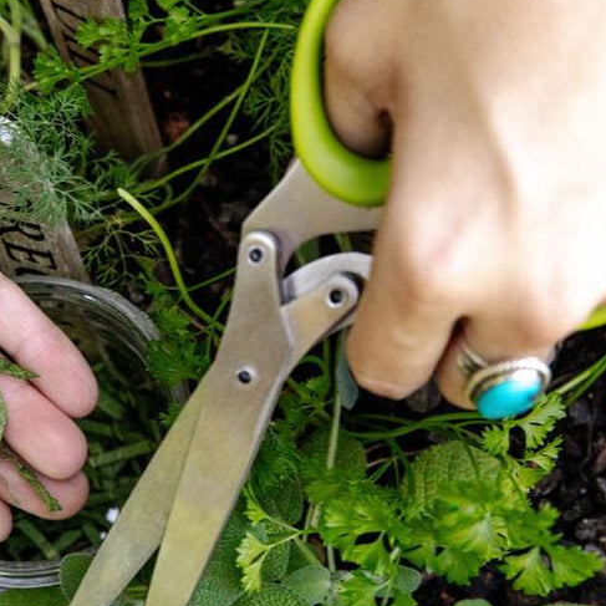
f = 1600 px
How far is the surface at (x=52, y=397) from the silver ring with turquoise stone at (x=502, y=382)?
18.4 cm
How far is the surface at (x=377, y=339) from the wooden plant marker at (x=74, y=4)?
17.6 cm
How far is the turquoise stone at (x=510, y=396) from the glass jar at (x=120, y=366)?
21.0 cm
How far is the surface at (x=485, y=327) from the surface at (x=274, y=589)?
13.3 cm
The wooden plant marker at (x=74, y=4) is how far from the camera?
46.8 cm
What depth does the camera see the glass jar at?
52.6 cm
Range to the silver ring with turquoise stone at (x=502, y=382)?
33.6 cm
